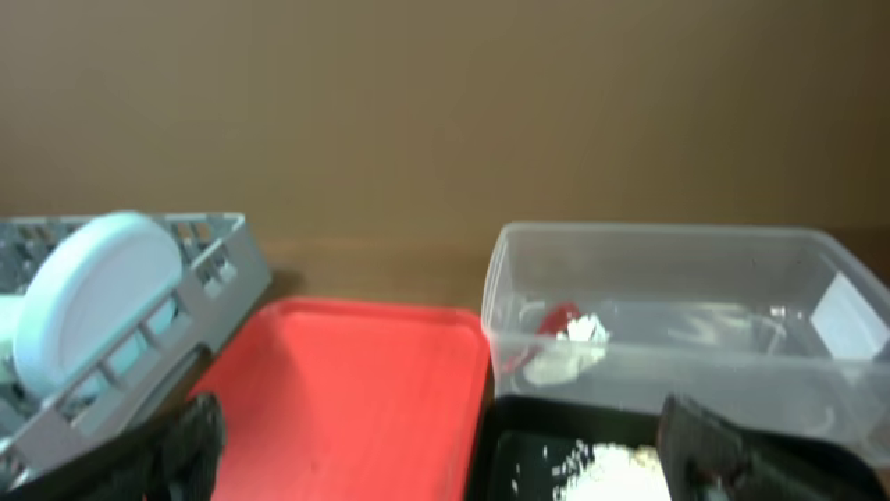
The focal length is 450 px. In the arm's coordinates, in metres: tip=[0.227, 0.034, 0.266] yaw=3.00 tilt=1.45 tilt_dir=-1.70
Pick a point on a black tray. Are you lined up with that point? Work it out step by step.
Black tray: at (526, 423)
Where the gripper would land if it went straight down: below the picture
Offset right in the picture ≈ 0.048 m
Offset up in the picture ≈ 0.195 m
Picture right, in the arm's axes = (cos(yaw), sin(yaw)) = (cos(3.00), sin(3.00)) = (-0.990, 0.141)
Picture up, in the arm's axes = (-sin(yaw), cos(yaw)) = (-0.141, -0.990)
Move = offset right × picture right + offset up × picture up = 0.048 × (-0.990, 0.141) + 0.195 × (-0.141, -0.990) = (-0.075, -0.186) m
Target = tip + move = (0.227, 0.034) + (-0.075, -0.186) = (0.152, -0.152) m
Length of the move = √((-0.075)² + (-0.186)²) = 0.201 m
Lined up (within 0.02 m)? 0.201 ≥ 0.02, so no
